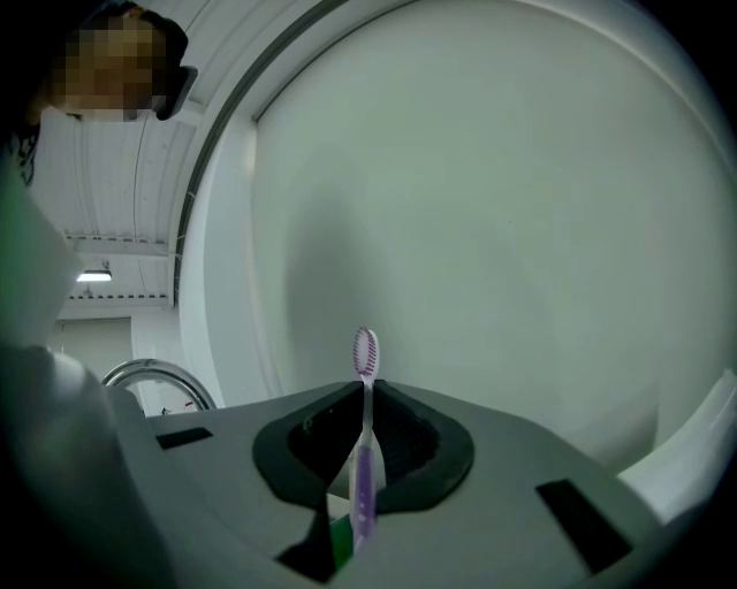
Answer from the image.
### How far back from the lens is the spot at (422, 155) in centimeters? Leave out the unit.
24.1

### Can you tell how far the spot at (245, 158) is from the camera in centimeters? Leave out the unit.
62.9

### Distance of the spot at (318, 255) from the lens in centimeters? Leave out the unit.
35.5

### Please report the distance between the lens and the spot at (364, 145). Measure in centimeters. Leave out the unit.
30.2

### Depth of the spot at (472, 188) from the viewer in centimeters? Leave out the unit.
20.4

